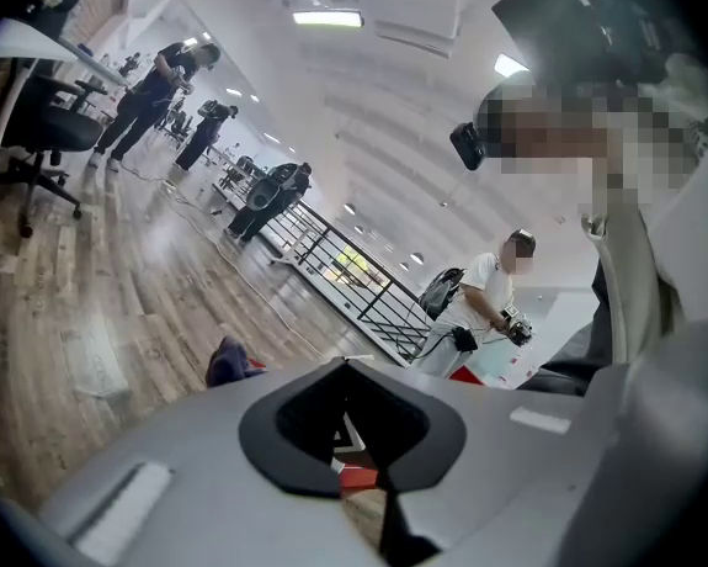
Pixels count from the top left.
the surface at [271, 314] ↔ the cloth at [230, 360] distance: 1.44 m.
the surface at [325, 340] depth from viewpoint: 1.91 m.
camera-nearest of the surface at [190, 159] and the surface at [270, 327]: The surface at [270, 327].
